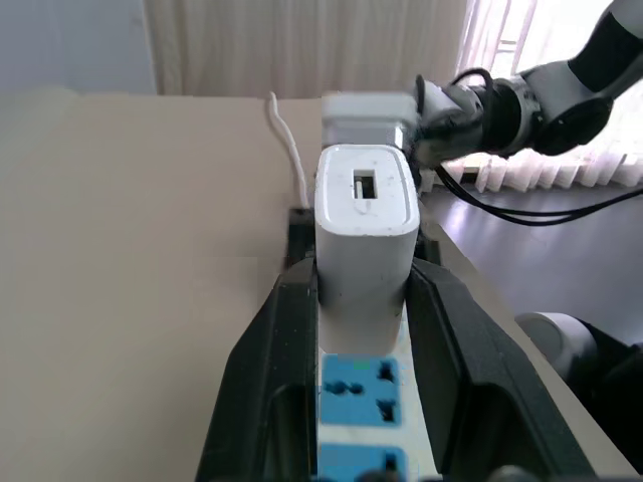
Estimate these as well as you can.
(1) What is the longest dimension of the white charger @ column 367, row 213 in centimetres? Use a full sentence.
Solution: The longest visible dimension of the white charger @ column 367, row 213 is 5.6 cm.
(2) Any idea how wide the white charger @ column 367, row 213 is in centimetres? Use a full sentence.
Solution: To fit around the white charger @ column 367, row 213, the fingers should spread 2.1 cm.
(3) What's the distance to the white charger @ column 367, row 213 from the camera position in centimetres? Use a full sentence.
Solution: The camera depth at the white charger @ column 367, row 213 is 8.7 cm.
